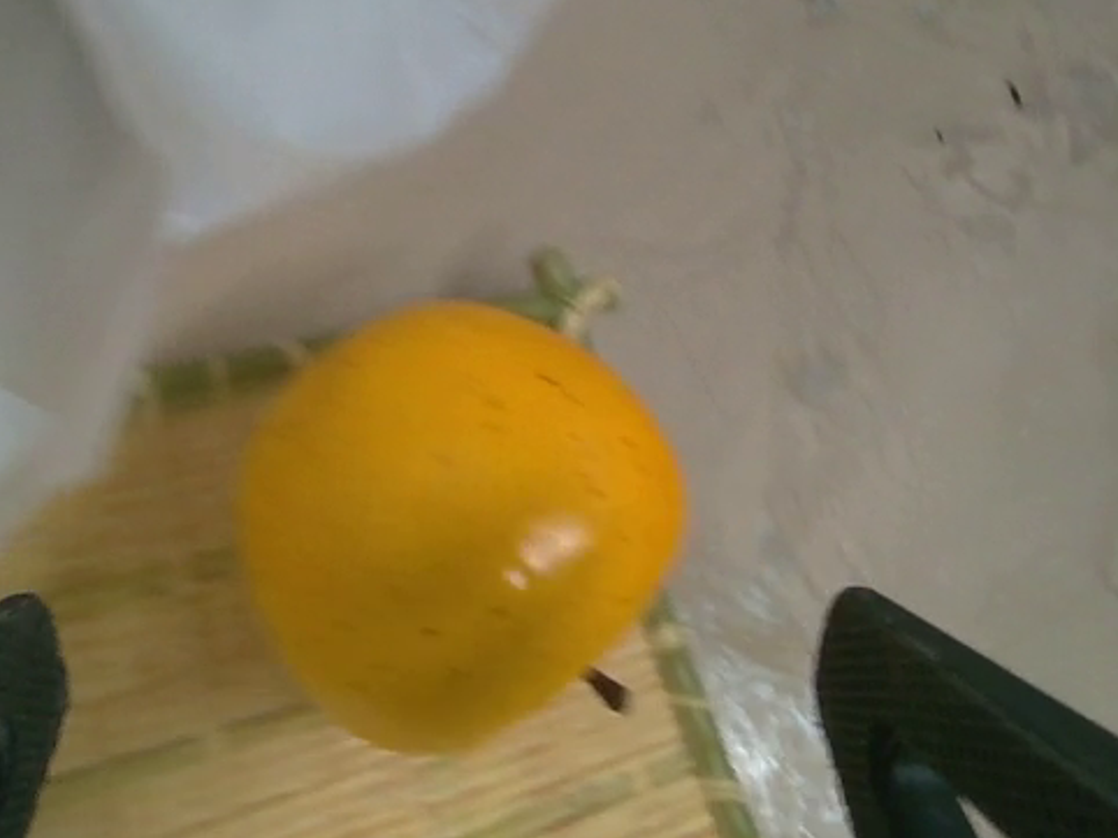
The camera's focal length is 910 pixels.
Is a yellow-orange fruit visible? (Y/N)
Y
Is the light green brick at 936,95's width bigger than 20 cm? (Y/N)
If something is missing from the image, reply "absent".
absent
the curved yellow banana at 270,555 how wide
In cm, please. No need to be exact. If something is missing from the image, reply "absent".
absent
